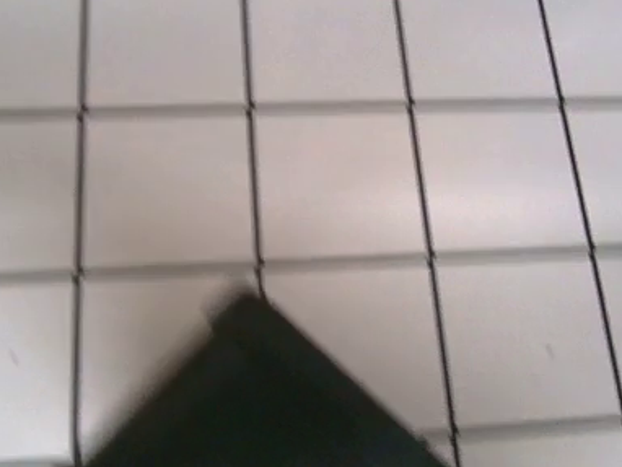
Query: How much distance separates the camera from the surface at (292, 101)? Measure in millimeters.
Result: 402 mm
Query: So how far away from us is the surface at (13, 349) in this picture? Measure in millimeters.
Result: 336 mm
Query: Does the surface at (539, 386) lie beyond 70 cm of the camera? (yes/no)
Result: no
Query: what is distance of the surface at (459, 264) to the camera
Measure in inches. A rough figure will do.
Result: 15 in
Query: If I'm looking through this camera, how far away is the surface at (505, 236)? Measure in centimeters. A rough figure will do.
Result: 38 cm
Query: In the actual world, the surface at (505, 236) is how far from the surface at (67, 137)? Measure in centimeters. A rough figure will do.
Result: 26 cm
